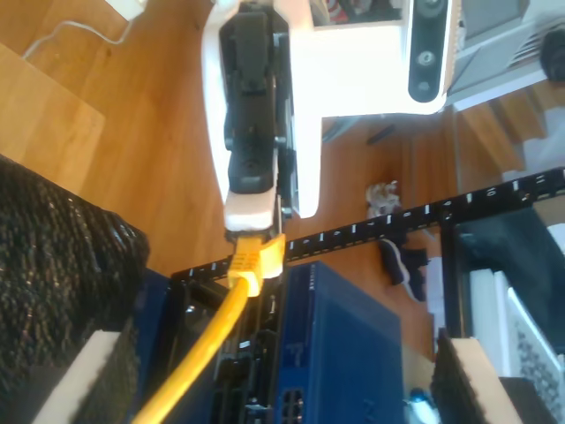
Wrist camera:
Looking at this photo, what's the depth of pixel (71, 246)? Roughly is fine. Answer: Pixel (71, 246) sits about 62 centimeters away.
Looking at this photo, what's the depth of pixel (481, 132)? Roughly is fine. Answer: Pixel (481, 132) sits about 361 centimeters away.
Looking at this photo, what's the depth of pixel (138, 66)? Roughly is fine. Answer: Pixel (138, 66) sits about 206 centimeters away.
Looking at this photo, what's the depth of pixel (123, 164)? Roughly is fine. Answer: Pixel (123, 164) sits about 190 centimeters away.
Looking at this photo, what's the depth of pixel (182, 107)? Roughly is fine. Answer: Pixel (182, 107) sits about 221 centimeters away.
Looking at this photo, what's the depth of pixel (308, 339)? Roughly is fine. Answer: Pixel (308, 339) sits about 59 centimeters away.
